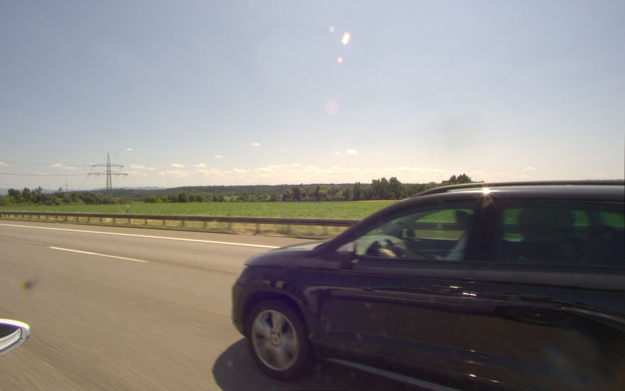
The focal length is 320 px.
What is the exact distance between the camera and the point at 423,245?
3.15 metres

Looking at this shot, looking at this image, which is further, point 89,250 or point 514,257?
point 89,250

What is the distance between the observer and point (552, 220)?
1.95m

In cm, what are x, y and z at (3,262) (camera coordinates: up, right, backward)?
(-151, -801, -828)

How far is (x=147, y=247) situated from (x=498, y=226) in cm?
1156

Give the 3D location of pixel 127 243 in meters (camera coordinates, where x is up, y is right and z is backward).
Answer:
(-1.54, -7.02, -12.10)

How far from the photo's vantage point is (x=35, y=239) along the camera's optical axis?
13526mm

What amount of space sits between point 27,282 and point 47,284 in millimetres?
574

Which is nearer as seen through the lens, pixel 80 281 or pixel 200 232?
pixel 80 281

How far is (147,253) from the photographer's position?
9780mm

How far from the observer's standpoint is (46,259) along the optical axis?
28.7 ft

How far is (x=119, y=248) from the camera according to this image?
36.0ft

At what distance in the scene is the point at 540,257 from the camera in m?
3.07

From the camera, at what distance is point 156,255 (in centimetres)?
922

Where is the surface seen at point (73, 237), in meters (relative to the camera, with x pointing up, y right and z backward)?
(-1.56, -10.78, -14.41)

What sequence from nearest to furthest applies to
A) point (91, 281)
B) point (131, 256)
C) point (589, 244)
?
point (589, 244), point (91, 281), point (131, 256)

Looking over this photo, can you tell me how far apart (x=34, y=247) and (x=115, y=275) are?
7131mm

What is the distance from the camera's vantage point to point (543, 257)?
121 inches

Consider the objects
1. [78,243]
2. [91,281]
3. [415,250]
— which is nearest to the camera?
[415,250]

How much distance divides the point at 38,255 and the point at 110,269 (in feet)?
12.6

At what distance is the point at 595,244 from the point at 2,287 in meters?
8.33

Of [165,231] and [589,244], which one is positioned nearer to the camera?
[589,244]

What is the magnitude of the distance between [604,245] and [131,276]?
24.2ft
